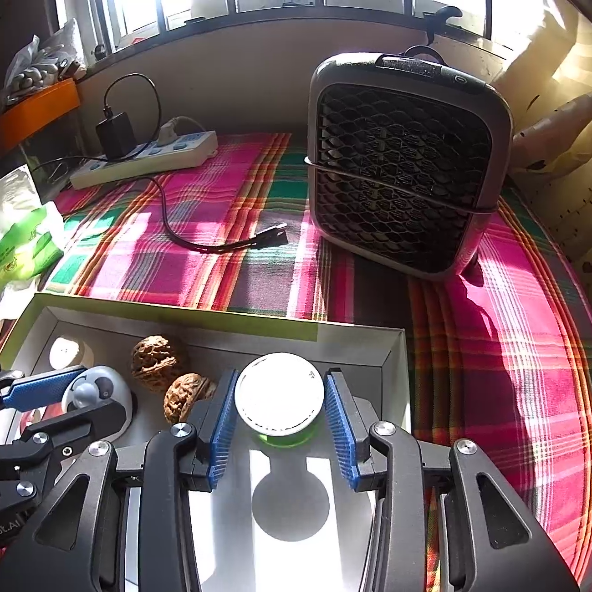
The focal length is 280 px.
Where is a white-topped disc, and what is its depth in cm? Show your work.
Pixel: (280, 389)
Endpoints: (234, 394), (323, 394)
Apparent size = 323 − 234 = 89 px
Physical size ≈ 3.5 cm
Depth = focal length × physical size ÷ apparent size = 280 × 3.5 ÷ 89 = 11.0 cm
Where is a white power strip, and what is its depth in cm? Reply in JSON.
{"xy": [189, 150], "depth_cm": 29.6}
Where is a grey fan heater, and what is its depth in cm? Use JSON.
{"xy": [409, 146], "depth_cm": 11.2}
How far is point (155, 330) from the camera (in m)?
0.148
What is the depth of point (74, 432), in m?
0.093
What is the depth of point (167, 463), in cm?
6.3
